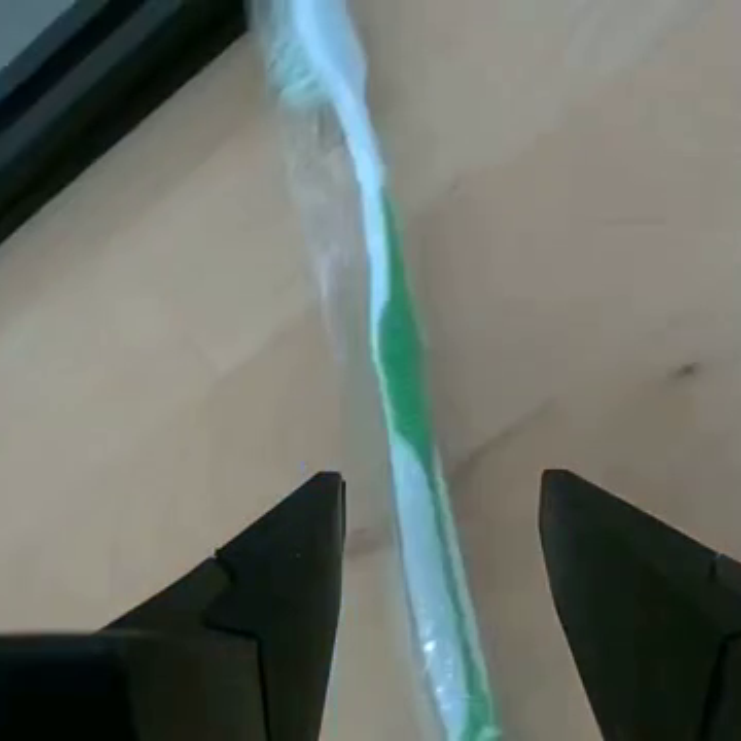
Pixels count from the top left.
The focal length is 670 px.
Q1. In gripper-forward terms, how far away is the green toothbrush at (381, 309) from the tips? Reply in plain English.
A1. Something like 4.3 cm.

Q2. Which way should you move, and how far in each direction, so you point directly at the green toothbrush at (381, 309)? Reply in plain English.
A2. That's 0.9 cm to the left and 2.0 cm up.

